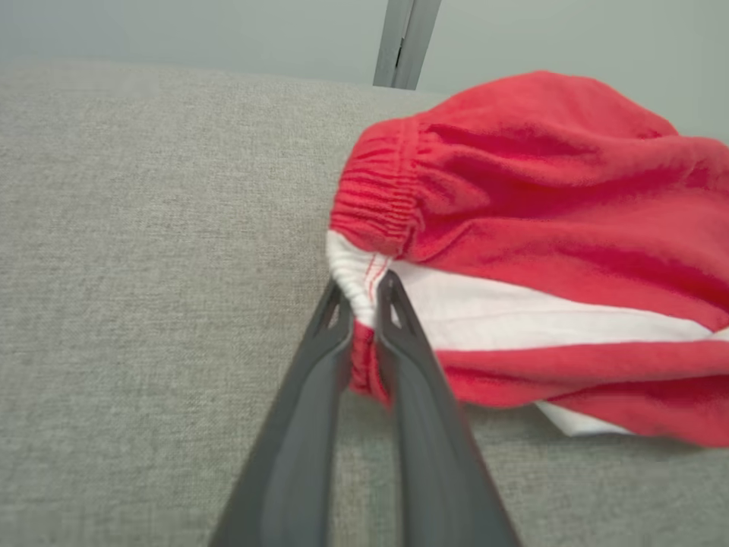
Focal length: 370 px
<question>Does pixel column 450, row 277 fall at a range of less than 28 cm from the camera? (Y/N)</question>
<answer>Y.</answer>
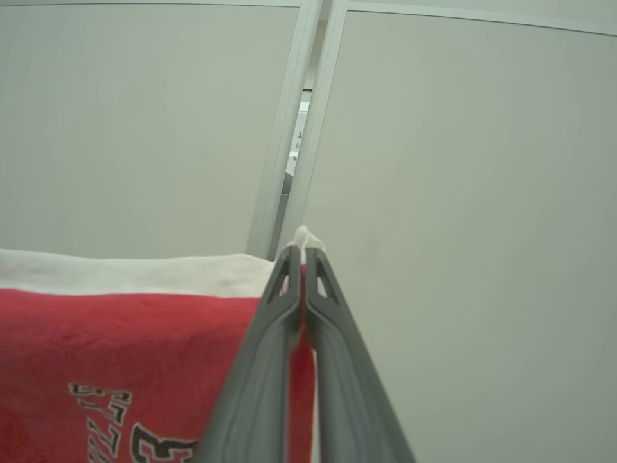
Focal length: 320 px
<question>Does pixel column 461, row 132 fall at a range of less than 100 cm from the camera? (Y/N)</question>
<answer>Y.</answer>
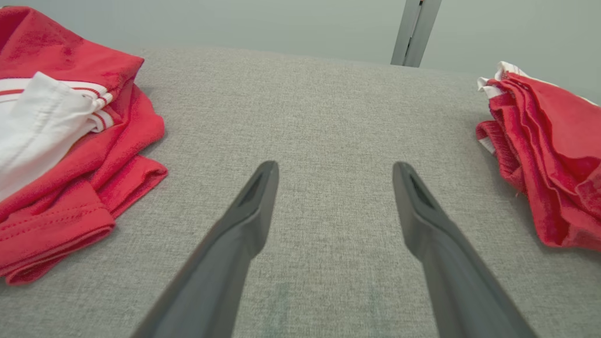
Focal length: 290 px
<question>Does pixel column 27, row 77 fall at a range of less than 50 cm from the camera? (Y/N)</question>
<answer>Y.</answer>
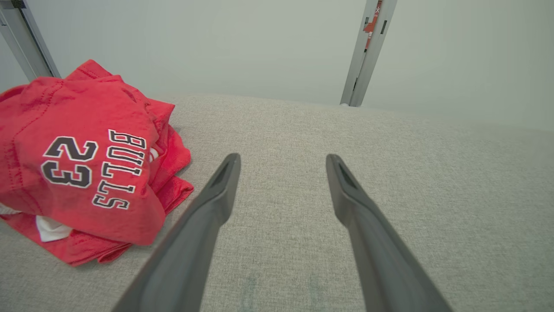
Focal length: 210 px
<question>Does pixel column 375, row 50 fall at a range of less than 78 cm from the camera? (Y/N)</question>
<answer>Y.</answer>
